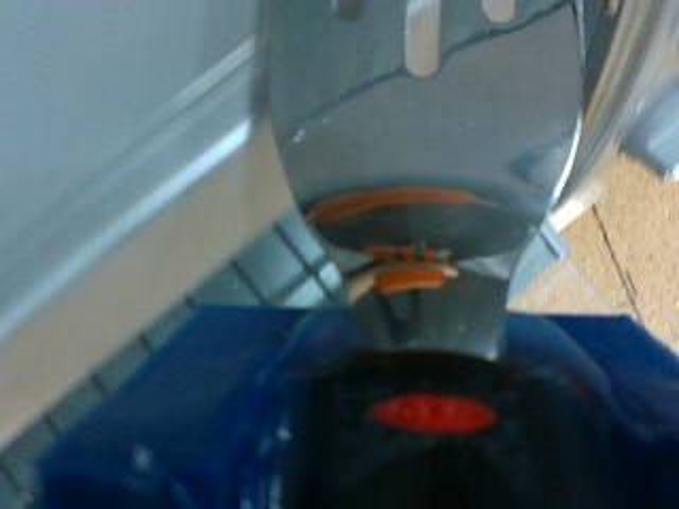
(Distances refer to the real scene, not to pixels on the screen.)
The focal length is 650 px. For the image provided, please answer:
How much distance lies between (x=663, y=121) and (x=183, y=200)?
20.1cm

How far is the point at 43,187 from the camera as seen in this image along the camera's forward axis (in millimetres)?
97

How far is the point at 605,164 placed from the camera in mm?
256

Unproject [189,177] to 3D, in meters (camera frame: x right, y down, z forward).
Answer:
(-0.024, -0.012, 0.099)

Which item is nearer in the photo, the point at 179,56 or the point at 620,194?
the point at 179,56

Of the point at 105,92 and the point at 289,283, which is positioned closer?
the point at 105,92

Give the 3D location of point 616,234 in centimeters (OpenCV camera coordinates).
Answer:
(14.5, -1.0, 35.7)

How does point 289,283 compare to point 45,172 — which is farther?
point 289,283

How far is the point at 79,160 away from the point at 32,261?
0.016 meters

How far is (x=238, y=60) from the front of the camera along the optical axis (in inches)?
3.91

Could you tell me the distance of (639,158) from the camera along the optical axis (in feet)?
0.818

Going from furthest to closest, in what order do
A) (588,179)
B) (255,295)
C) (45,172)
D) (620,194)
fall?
(620,194) > (588,179) > (255,295) > (45,172)

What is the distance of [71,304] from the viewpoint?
0.098 metres

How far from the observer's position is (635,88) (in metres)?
0.198

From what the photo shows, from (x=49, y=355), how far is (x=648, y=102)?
200mm

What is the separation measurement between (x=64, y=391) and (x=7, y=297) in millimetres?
18

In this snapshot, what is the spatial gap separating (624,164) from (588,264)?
0.063 meters

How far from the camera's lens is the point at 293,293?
0.694ft

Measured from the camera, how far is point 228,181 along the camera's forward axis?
0.103 metres

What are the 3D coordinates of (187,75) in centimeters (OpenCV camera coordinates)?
(-2.5, -2.7, 9.9)

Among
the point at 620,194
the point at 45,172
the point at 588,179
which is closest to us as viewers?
the point at 45,172

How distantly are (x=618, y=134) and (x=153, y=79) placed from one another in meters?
0.178

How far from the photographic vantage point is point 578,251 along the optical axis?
1.163 ft
